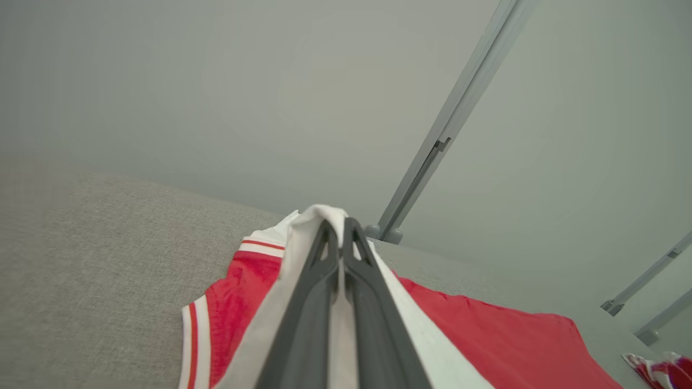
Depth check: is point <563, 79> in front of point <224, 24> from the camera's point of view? no
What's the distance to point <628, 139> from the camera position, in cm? 60.7 cm
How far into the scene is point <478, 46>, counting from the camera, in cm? 48.1 cm
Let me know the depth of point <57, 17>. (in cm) 36.6 cm
